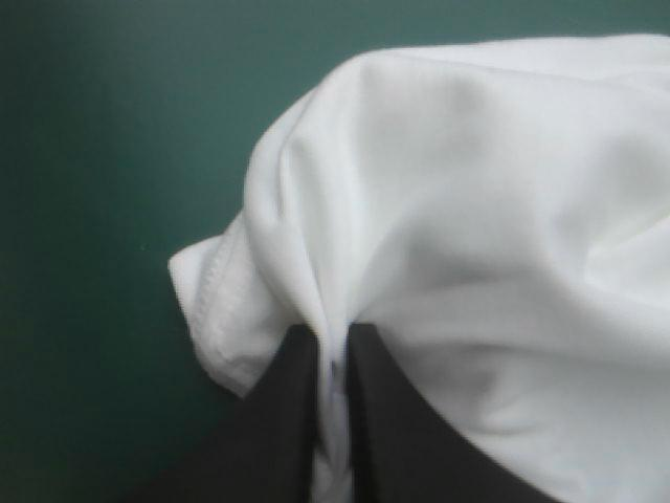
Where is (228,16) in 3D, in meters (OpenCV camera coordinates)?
(-0.031, -0.064, 0.159)

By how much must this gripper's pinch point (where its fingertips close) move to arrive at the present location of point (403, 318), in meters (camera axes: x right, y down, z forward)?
(0.016, -0.009, 0.005)

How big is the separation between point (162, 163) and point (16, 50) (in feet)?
0.19

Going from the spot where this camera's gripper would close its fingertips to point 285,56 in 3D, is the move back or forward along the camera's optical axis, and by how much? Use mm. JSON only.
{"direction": "forward", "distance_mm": 36}

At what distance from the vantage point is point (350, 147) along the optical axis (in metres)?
0.14

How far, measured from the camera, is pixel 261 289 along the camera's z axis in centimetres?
12.4

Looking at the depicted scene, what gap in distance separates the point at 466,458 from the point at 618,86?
124 millimetres

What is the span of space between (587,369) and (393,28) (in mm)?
110

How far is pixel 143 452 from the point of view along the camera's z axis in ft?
0.39

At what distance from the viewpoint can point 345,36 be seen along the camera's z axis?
15.9 cm

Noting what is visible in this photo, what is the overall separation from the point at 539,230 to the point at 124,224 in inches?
4.10

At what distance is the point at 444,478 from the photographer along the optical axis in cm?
6.3

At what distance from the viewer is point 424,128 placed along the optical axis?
13.8 centimetres

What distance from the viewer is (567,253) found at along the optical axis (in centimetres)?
12.7

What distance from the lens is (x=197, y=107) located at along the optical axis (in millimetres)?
147

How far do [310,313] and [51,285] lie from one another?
2.57 inches

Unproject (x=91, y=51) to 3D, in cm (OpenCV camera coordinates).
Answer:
(-6.9, -5.1, 15.2)

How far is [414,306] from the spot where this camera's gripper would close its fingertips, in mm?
23

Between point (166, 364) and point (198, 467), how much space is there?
63mm

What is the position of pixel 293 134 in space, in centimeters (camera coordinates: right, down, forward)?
(-1.0, -2.4, 13.6)

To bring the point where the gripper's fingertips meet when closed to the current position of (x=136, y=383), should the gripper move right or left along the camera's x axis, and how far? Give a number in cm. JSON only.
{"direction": "left", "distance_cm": 4.7}

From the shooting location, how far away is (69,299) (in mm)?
128
